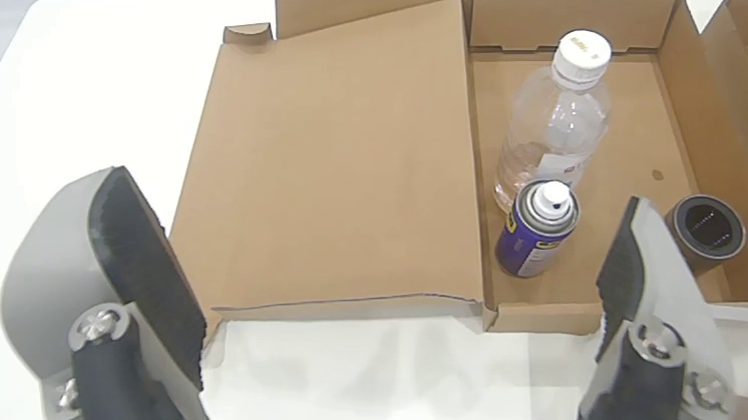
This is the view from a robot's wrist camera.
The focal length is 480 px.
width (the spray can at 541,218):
4 centimeters.
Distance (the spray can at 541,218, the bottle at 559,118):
6 centimeters.
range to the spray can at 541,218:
31 centimeters.
